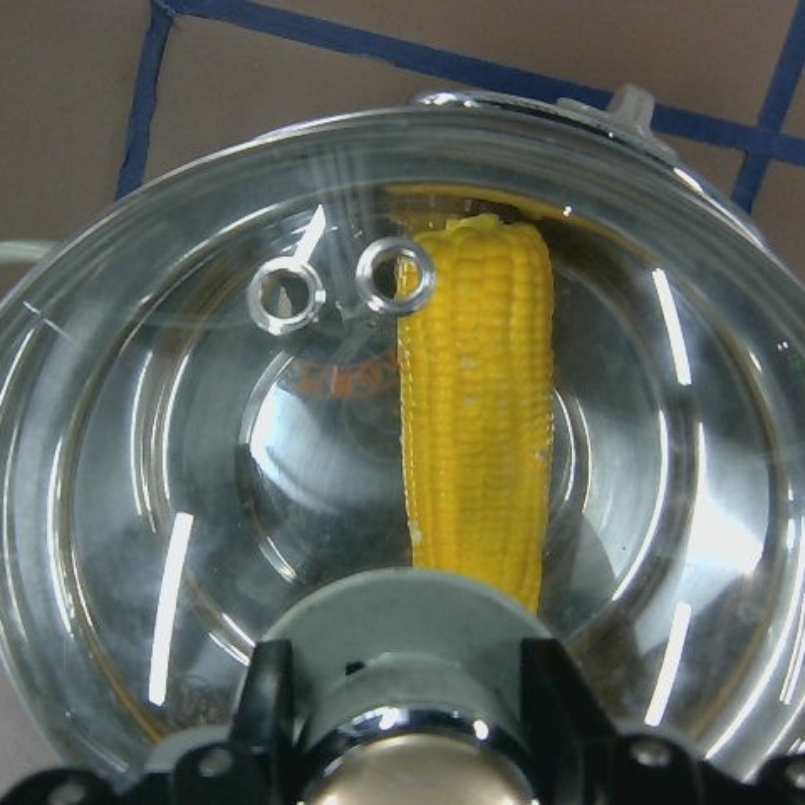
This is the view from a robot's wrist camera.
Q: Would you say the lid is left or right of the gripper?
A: Left
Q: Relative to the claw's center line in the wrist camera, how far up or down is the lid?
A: Up by 48 mm
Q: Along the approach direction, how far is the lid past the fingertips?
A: 112 mm
